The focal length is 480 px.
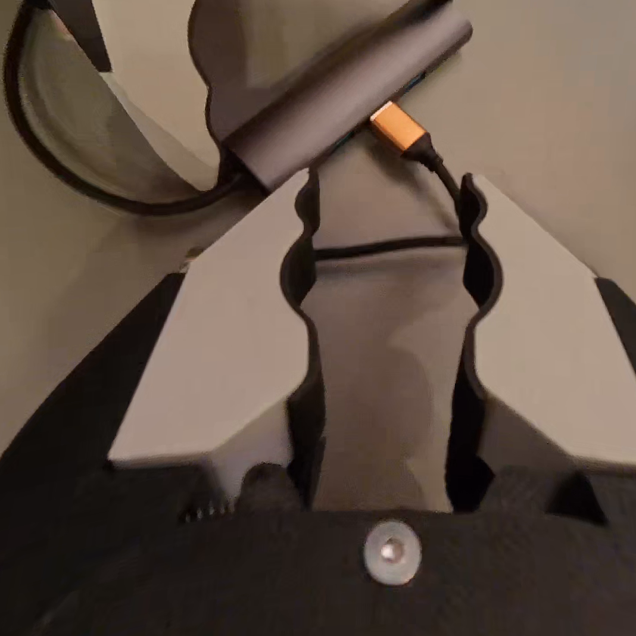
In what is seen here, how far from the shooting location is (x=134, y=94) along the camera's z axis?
0.132 m

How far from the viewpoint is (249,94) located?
18.2 centimetres

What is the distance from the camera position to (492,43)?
0.183 meters

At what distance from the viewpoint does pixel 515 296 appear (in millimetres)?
84

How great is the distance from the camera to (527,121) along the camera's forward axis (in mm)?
180

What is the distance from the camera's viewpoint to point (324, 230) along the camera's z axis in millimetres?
177

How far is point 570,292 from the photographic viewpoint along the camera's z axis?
0.275ft

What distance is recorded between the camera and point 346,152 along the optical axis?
179mm

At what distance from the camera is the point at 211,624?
0.174ft
